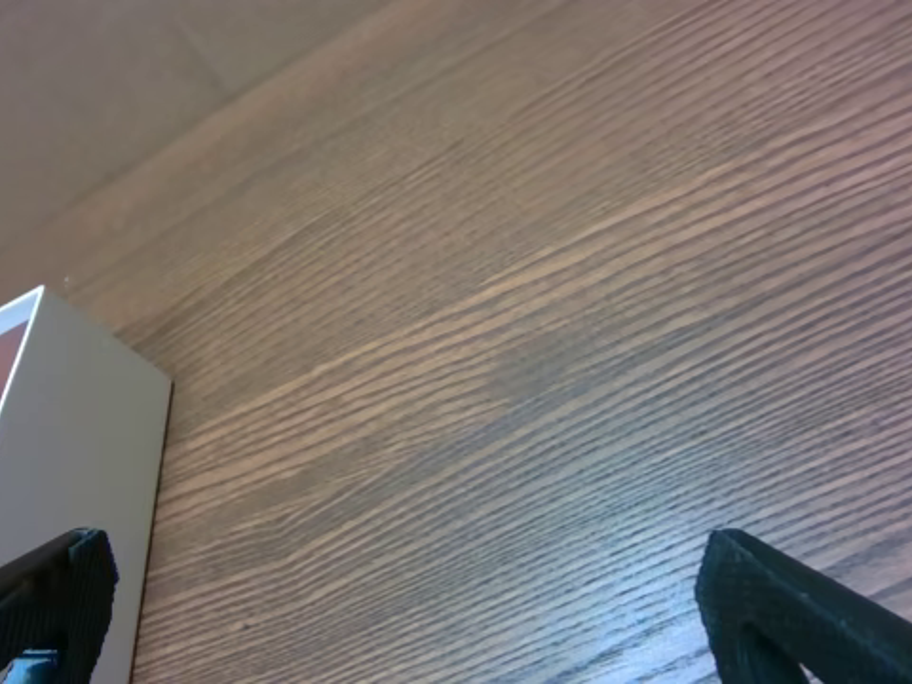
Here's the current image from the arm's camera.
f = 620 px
Query: Distance between end-effector fingertips and the container near (80, 437)? Tell me briefly.
Result: Roughly 9.4 in.
